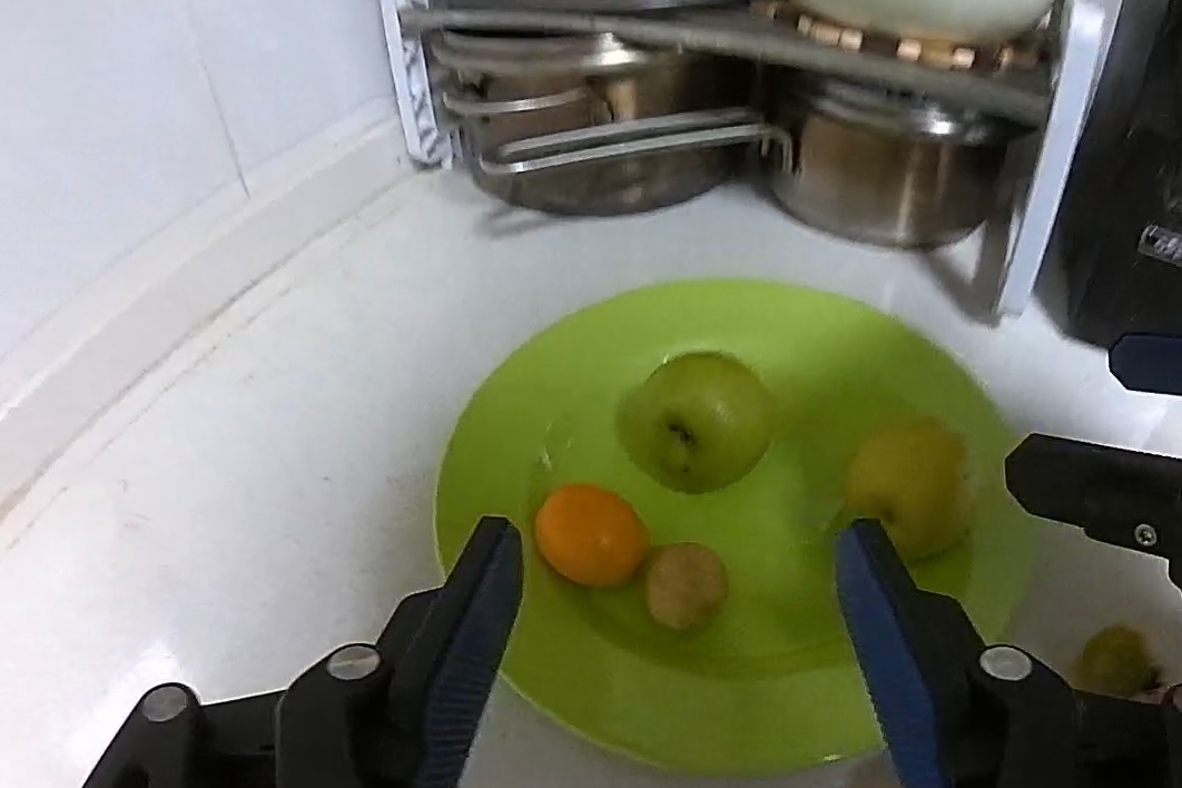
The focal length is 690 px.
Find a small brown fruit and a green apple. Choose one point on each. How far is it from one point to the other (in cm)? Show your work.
Small brown fruit: pixel (685, 584), depth ≈ 20.5 cm
Green apple: pixel (696, 421), depth ≈ 23.1 cm
Offset in the image plane ≈ 4.9 cm
Depth offset = 23.1 - 20.5 = 2.6 cm
Total distance = sqrt(offset in the image plane^2 + depth offset^2) = sqrt(4.9^2 + 2.6^2) = 5.5 cm
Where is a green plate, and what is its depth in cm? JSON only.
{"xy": [577, 693], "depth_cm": 18.5}
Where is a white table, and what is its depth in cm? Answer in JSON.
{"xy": [131, 493], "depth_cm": 25.0}
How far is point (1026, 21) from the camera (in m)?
0.257
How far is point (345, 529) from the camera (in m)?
0.247
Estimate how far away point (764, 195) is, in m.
0.429
